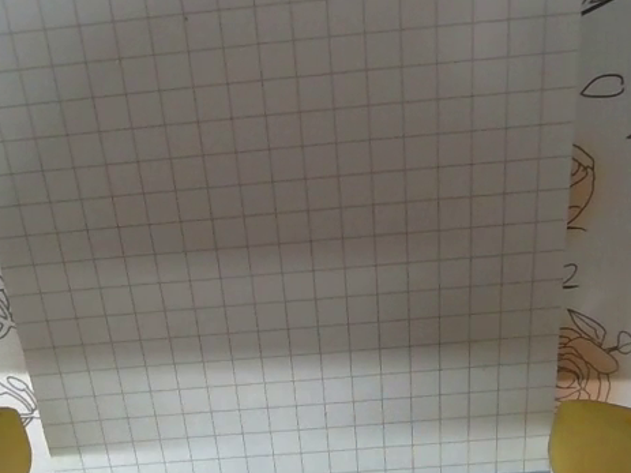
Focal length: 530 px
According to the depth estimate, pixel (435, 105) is 4 inches from the camera.
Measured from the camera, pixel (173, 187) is 4 inches away.
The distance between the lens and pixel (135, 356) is 4 inches.
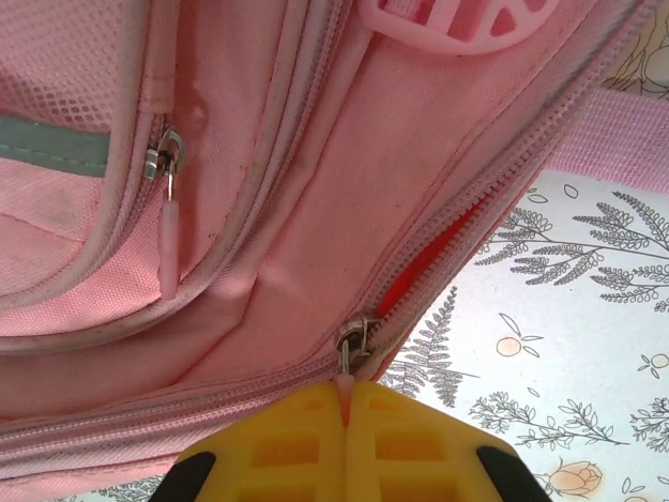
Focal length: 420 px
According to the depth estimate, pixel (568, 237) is 5 inches from the camera.
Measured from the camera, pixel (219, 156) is 4 inches away.
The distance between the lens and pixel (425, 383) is 6 inches.
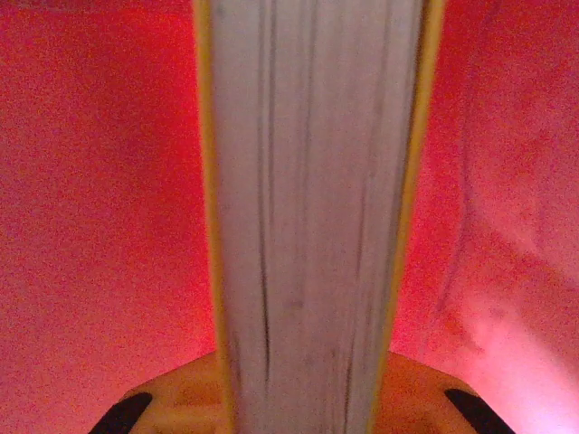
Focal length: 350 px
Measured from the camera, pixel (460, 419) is 2 inches away.
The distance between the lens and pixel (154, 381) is 3 inches.
